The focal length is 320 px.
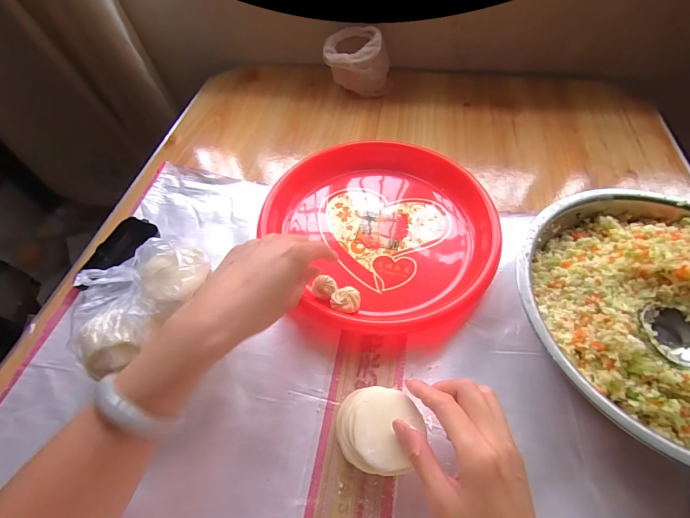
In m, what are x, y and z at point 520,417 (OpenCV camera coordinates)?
(0.169, 0.153, 0.313)

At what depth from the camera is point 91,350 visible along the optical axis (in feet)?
0.906

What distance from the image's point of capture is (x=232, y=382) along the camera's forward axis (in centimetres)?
33.8

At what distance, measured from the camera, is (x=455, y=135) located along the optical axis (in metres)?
0.556

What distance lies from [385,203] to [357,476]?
1.079 ft

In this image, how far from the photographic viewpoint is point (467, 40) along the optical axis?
63.1 cm

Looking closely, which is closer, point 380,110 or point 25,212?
point 380,110

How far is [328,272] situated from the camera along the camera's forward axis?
0.397 metres

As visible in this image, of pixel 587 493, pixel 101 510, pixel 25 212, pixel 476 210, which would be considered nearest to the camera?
pixel 101 510

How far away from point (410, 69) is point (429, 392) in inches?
25.82

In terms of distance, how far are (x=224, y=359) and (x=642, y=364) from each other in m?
0.383

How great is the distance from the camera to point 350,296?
0.365 m

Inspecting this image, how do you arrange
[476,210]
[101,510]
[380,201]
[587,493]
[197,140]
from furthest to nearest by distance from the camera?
[197,140] > [380,201] > [476,210] > [587,493] > [101,510]

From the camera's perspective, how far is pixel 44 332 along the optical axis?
1.210 ft

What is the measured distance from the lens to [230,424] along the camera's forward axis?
317 millimetres

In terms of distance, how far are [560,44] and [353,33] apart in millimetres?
385

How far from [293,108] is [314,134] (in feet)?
0.309

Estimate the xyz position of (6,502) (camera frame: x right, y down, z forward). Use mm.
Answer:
(-212, 153, 203)

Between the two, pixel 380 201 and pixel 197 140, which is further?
pixel 197 140

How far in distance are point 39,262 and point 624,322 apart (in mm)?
1240

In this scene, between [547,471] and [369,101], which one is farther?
[369,101]

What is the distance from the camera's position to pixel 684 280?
0.287 metres

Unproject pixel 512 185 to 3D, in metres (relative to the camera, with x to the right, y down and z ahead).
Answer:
(0.251, -0.110, 0.484)
